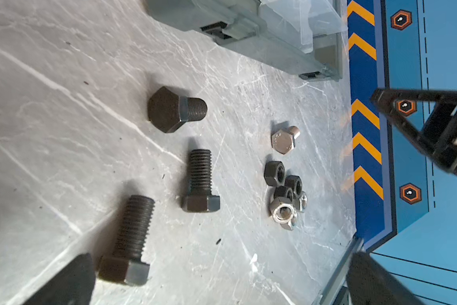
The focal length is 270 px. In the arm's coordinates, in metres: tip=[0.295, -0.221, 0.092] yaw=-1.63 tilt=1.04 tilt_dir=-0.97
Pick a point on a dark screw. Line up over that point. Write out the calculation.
Dark screw: at (122, 268)
Where the gripper would land: (100, 229)
Gap right in the image ~ 0.000 m
Gap up in the image ~ -0.014 m
Image right, in the arm's axes = (cos(yaw), sin(yaw)) = (cos(-1.63), sin(-1.63)) = (-0.059, -0.998)
Image up, in the arm's axes = (-sin(yaw), cos(yaw)) = (0.998, -0.059)
Move = gap right * image right + gap up * image up = 0.000 * (-0.059, -0.998) + (-0.014) * (0.998, -0.059) = (-0.014, 0.001) m
New position = tip + move = (0.295, -0.221) + (-0.014, 0.001) = (0.281, -0.220) m
Distance to move = sqrt((-0.014)**2 + 0.001**2) = 0.014 m
Lined up before moving (within 0.02 m)? 0.014 < 0.02, so yes
